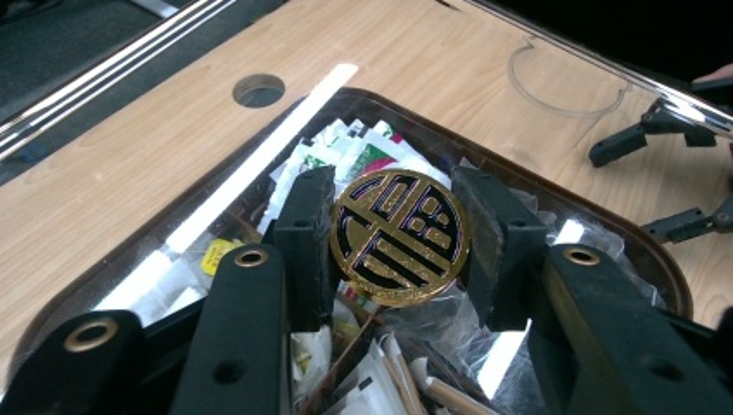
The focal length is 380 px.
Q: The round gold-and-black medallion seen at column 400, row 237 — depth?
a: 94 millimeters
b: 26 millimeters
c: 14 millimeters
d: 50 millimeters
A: a
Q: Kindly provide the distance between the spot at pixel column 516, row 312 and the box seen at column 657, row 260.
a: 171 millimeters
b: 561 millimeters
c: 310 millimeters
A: a
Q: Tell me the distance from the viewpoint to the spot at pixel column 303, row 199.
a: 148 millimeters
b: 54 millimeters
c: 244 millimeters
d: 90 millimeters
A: d
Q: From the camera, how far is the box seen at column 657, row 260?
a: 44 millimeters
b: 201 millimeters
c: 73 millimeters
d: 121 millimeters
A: b
